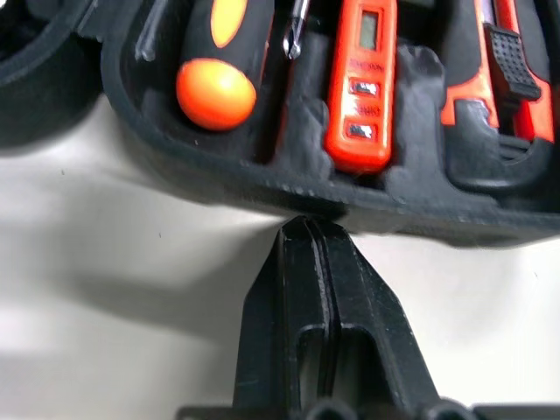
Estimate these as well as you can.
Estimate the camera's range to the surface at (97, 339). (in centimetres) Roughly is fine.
about 8 centimetres
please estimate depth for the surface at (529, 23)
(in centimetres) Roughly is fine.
about 12 centimetres
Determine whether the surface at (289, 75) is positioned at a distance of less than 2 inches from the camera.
no
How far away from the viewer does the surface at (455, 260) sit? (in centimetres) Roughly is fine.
about 10 centimetres
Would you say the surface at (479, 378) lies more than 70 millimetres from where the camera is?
yes
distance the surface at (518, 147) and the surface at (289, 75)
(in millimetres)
about 69 millimetres
